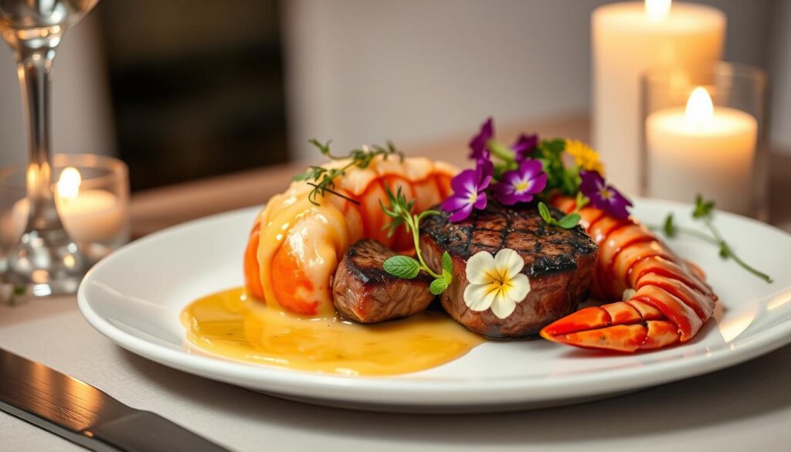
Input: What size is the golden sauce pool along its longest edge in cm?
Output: about 11.7 centimeters
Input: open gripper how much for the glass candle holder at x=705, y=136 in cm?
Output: about 6.7 centimeters
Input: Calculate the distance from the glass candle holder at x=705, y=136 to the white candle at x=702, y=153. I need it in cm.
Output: about 0.9 centimeters
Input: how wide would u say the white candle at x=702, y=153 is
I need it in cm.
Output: about 6.3 centimeters
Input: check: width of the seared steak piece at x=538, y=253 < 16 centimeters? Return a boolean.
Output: true
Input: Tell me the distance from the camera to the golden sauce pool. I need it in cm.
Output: about 57.6 centimeters
